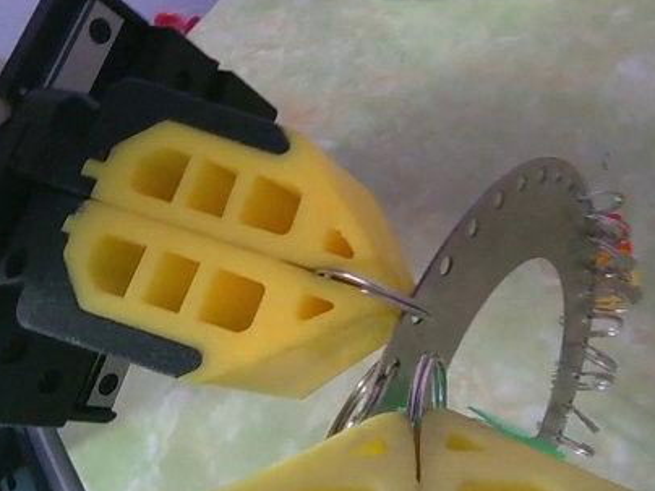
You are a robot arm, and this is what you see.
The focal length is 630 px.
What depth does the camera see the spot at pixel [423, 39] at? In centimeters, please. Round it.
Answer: 46 centimeters.
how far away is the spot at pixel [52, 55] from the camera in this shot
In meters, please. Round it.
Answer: 0.15 meters.
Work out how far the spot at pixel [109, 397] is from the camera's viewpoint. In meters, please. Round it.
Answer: 0.18 meters.
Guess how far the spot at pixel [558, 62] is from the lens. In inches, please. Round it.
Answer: 15 inches.
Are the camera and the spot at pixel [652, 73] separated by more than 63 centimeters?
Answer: No.
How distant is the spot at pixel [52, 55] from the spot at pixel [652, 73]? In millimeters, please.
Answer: 307 millimeters.
